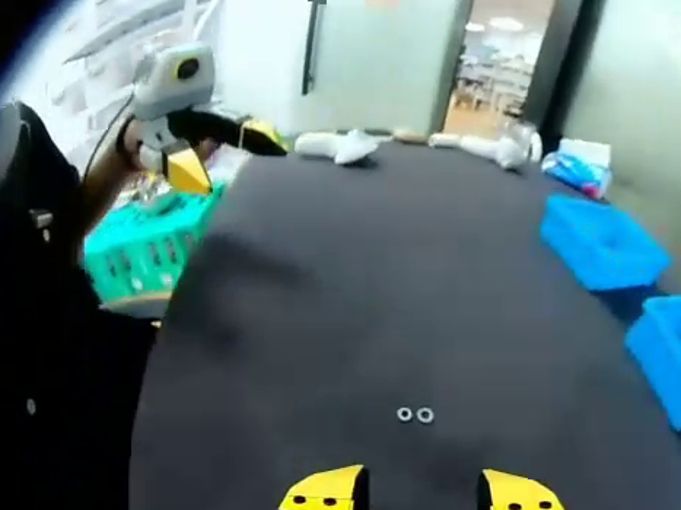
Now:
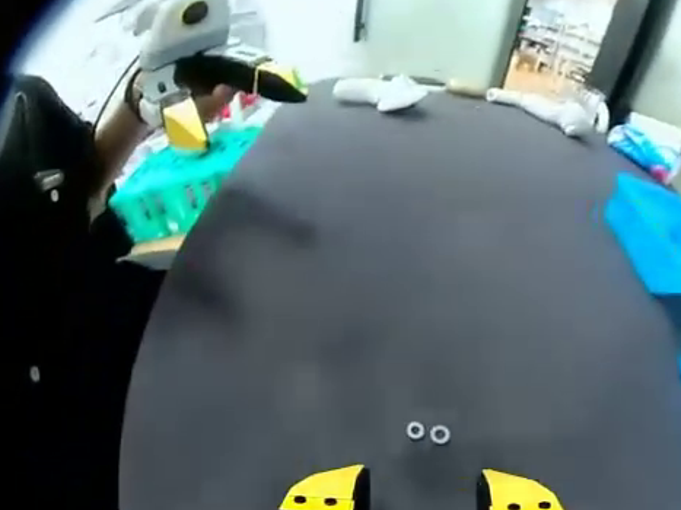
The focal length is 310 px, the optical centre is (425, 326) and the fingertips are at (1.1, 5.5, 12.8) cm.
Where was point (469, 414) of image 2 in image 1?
[449, 412]
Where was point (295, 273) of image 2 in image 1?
[284, 306]
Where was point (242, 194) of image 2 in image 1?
[225, 241]
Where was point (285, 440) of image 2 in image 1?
[285, 452]
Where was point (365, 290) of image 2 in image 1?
[346, 316]
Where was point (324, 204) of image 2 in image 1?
[303, 247]
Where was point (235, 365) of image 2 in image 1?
[237, 388]
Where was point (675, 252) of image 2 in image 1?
[609, 254]
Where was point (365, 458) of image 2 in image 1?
[362, 459]
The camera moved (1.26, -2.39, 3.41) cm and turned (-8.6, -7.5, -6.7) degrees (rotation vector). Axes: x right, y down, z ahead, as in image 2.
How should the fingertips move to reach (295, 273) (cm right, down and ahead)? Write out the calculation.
In image 1: (284, 306)
Lens distortion: small
With the camera's turn undone = (284, 306) rotated by (8.6, 7.5, 6.7) degrees = (334, 247)
Parallax in x = 334 − 295 = 39 px
Pixels from centre = 334 − 425 = -91 px
Depth = (focal length × move right − pixels from centre × move ahead) / parallax = (310 × 1.26 − (-91) × 3.41) / 39 = (390.6 − (-310.31)) / 39 = 700.91 / 39 = 18.0 cm
Right of the camera ≈ -8.1 cm
Down from the camera ≈ -3.4 cm
Offset = (right, down, depth) − fingertips = (-8.1, -3.4, 18.0) − (1.1, 5.5, 12.8) = (-9.2, -8.9, 5.2) cm
If I closed now, would that point be between the fingertips? no
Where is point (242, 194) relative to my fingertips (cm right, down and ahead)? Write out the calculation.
In image 1: (225, 241)
Lens distortion: significant, but it mostly cancels in the depth
With the camera's turn undone = (225, 241) rotated by (8.6, 7.5, 6.7) degrees = (282, 176)
Parallax in x = 282 − 242 = 40 px
Pixels from centre = 282 − 425 = -143 px
Depth = (focal length × move right − pixels from centre × move ahead) / parallax = (310 × 1.26 − (-143) × 3.41) / 40 = (390.6 − (-487.63)) / 40 = 878.23 / 40 = 22.0 cm
Right of the camera ≈ -16.1 cm
Down from the camera ≈ -11.7 cm
Offset = (right, down, depth) − fingertips = (-16.1, -11.7, 22.0) − (1.1, 5.5, 12.8) = (-17.2, -17.2, 9.2) cm
If I closed now, would that point be between the fingertips? no
